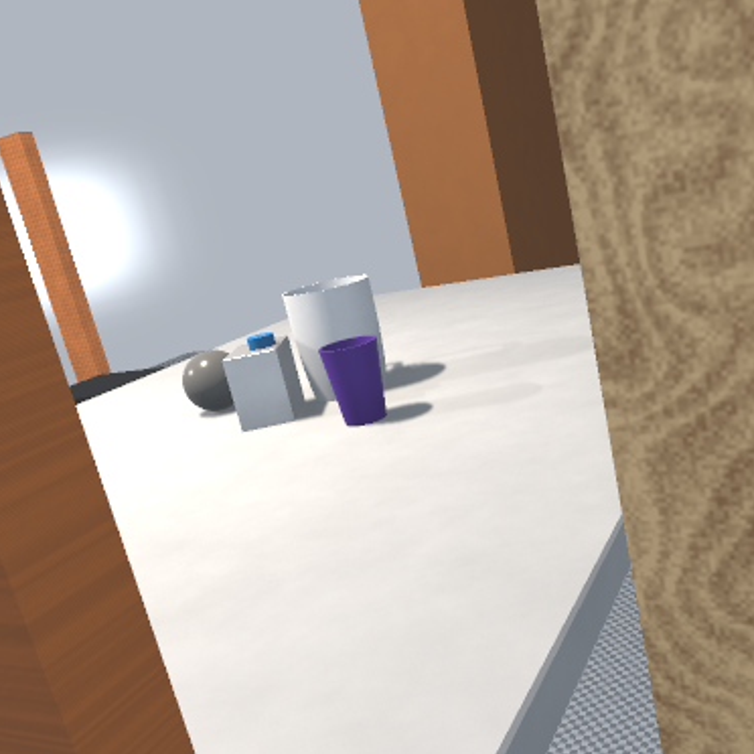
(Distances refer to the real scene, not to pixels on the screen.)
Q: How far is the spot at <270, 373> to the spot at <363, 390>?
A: 11 cm
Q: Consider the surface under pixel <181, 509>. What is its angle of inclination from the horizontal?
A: 0 degrees
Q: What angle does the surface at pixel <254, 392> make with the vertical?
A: 0 degrees
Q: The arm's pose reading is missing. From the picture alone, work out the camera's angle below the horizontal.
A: 12 degrees
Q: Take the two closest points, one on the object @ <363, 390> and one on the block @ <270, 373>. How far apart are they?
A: 6 cm
